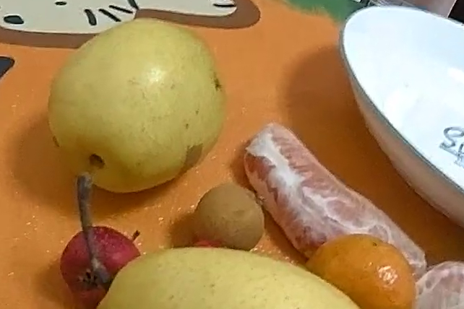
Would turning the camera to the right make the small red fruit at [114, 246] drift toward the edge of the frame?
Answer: yes
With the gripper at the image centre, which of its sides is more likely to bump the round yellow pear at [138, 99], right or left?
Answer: left
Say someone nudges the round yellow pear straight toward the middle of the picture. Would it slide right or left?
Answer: right
